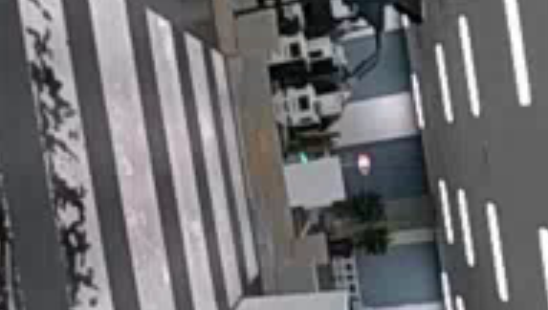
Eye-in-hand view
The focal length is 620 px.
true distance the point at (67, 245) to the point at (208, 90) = 313 centimetres
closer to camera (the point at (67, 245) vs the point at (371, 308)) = the point at (67, 245)
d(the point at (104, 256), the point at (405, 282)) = 1239 centimetres
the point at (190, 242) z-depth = 411 centimetres
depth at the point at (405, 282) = 1433 centimetres
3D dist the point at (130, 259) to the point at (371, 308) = 1206 centimetres
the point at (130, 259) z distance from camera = 303 centimetres
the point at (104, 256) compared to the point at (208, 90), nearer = the point at (104, 256)
